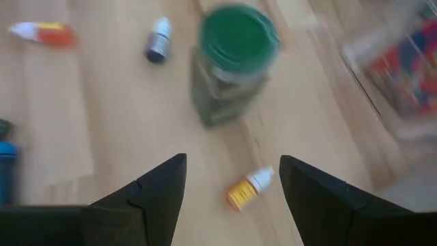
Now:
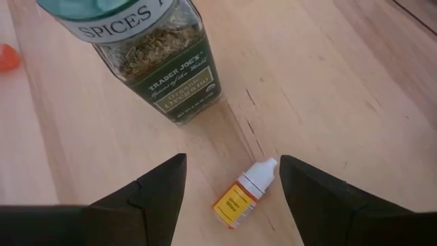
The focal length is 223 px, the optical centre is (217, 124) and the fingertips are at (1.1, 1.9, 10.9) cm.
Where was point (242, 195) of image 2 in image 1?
[249, 188]
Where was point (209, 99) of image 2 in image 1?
[235, 117]
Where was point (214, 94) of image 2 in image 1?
[240, 114]
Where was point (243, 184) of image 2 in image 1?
[250, 180]
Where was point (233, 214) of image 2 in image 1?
[242, 200]
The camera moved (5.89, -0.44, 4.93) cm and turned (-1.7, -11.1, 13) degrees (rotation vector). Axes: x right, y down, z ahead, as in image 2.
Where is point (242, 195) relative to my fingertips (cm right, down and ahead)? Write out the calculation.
Match in image 1: (249, 188)
Lens distortion: small
Corrected for the turn = (249, 188) rotated by (1.7, 11.1, -13) degrees = (308, 170)
Disparity in x = 308 - 242 = 66 px
Pixels from centre = 308 - 217 = 91 px
Depth = (focal length * move right - pixels from centre * move ahead) / disparity = (223 * 5.89 - 91 * 4.93) / 66 = (1313.47 - 448.63) / 66 = 864.84 / 66 = 13.1 cm
Right of the camera = (x - centre x) * depth / focal length = (242 - 217) * 13.1 / 223 = 1.5 cm
Down from the camera = (y - centre y) * depth / focal length = (195 - 124) * 13.1 / 223 = 4.2 cm
From the fingertips = (right, down, depth) - fingertips = (1.5, 4.2, 13.1) - (1.1, 1.9, 10.9) = (0.4, 2.3, 2.2) cm
If I closed now, would that point be between the fingertips? no
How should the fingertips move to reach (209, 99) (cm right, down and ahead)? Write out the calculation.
Match in image 1: (235, 117)
Lens distortion: small
Corrected for the turn = (235, 117) rotated by (1.7, 11.1, -13) degrees = (277, 101)
Disparity in x = 277 - 209 = 68 px
Pixels from centre = 277 - 217 = 60 px
Depth = (focal length * move right - pixels from centre * move ahead) / disparity = (223 * 5.89 - 60 * 4.93) / 68 = (1313.47 - 295.8) / 68 = 1017.67 / 68 = 15.0 cm
Right of the camera = (x - centre x) * depth / focal length = (209 - 217) * 15.0 / 223 = -0.5 cm
Down from the camera = (y - centre y) * depth / focal length = (99 - 124) * 15.0 / 223 = -1.7 cm
From the fingertips = (right, down, depth) - fingertips = (-0.5, -1.7, 15.0) - (1.1, 1.9, 10.9) = (-1.6, -3.6, 4.1) cm
If I closed now, would that point be between the fingertips? no
